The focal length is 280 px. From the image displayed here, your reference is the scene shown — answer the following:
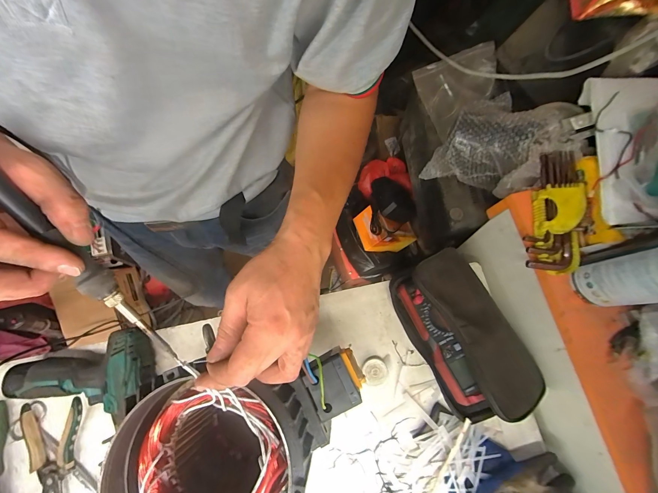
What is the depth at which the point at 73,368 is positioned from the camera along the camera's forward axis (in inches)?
16.36

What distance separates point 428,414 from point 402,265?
62.5 centimetres

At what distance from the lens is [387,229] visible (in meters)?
0.712

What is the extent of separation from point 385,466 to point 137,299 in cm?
100.6

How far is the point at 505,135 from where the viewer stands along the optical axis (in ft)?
1.355

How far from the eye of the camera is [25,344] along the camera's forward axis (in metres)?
0.839

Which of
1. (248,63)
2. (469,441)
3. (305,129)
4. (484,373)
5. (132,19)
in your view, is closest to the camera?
(132,19)

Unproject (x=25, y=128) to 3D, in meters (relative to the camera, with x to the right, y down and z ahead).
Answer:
(-0.252, -0.098, 0.233)

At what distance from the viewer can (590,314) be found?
0.352 metres

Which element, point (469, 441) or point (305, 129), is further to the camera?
point (469, 441)

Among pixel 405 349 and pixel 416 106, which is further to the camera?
pixel 416 106

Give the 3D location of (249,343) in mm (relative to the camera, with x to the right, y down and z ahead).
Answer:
(-60, 74, 213)

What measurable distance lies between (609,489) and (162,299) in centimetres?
125.2

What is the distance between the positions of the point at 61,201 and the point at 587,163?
0.551m

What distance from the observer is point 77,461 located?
417 mm

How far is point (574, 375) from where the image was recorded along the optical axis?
0.353m

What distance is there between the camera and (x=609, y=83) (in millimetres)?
380

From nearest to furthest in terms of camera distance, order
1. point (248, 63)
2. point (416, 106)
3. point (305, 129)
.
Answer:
1. point (248, 63)
2. point (305, 129)
3. point (416, 106)

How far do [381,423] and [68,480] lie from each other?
1.529 ft

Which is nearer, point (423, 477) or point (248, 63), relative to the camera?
point (248, 63)

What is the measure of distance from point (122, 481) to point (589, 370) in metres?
0.514

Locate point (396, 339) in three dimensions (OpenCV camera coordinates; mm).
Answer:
(109, 150, 451)

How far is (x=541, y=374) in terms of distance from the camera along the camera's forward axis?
1.316ft
